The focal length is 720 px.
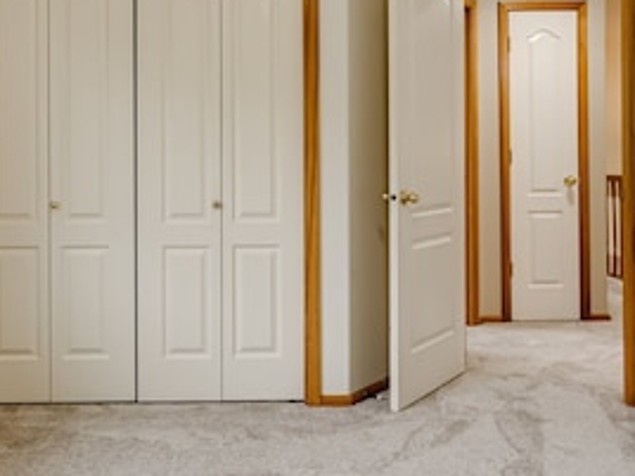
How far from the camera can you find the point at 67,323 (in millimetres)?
3126

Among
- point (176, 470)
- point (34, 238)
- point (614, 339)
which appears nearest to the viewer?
point (176, 470)

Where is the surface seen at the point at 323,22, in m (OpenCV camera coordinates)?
(0.02, -0.95, 3.13)

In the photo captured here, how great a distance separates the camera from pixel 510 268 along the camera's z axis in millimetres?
4950

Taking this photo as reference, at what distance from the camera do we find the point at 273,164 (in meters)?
3.21

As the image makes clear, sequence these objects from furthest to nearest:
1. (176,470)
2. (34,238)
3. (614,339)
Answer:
(614,339) → (34,238) → (176,470)

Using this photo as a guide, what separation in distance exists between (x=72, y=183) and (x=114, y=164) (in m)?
0.21

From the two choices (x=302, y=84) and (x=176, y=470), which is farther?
(x=302, y=84)

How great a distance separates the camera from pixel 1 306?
3.06 metres

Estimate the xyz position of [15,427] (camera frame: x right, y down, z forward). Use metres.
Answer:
(-1.22, 0.76, 2.85)

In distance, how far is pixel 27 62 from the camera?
2.94 metres

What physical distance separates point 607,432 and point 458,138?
4.64 ft

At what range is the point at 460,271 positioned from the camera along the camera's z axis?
3.74m

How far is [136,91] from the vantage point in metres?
3.05

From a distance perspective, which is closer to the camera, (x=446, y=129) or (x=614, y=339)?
(x=446, y=129)

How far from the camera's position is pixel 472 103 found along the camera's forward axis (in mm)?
4628

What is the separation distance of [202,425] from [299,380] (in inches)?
20.8

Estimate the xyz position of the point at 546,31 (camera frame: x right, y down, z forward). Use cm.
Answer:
(146, -136, 487)

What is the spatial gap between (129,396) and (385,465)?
117cm

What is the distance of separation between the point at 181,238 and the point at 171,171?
300 millimetres

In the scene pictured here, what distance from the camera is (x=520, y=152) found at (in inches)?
193

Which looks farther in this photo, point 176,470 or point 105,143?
point 105,143

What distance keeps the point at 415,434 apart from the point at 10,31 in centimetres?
236
